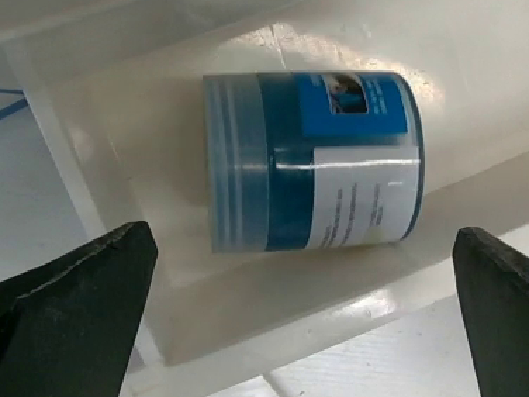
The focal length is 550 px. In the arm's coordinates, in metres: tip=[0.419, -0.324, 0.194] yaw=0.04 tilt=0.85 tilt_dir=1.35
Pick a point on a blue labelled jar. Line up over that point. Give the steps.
Blue labelled jar: at (314, 152)
Spot straight below the gripper: (281, 222)
Gap right in the picture ~ 0.010 m
Gap up in the picture ~ 0.022 m
Picture right, in the arm's axes = (cos(yaw), sin(yaw)) = (cos(0.04), sin(0.04)) = (0.999, 0.040)
Picture up, in the arm's axes = (-sin(yaw), cos(yaw)) = (-0.040, 0.999)
Move = gap right * picture right + gap up * picture up = 0.010 * (0.999, 0.040) + 0.022 * (-0.040, 0.999) = (0.009, 0.022) m
Target = tip + move = (0.419, -0.324) + (0.009, 0.022) = (0.428, -0.302) m
Length of the move = sqrt(0.009**2 + 0.022**2) = 0.024 m
Lined up already (within 0.02 m)? 0.024 >= 0.02, so no
